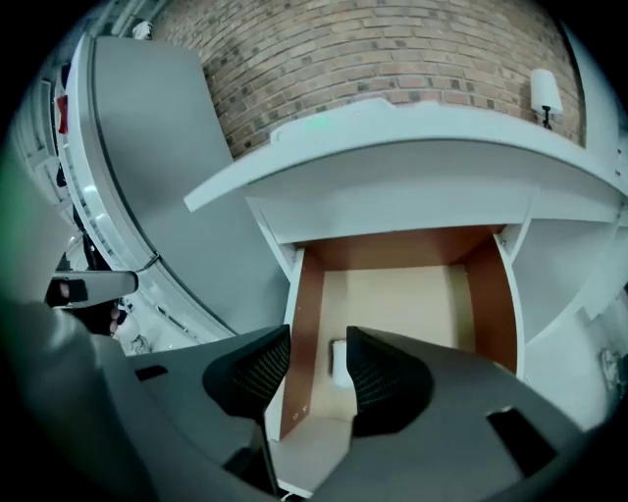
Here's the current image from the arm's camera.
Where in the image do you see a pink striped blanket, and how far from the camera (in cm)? I can't spot any pink striped blanket.
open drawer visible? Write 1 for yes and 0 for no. 1
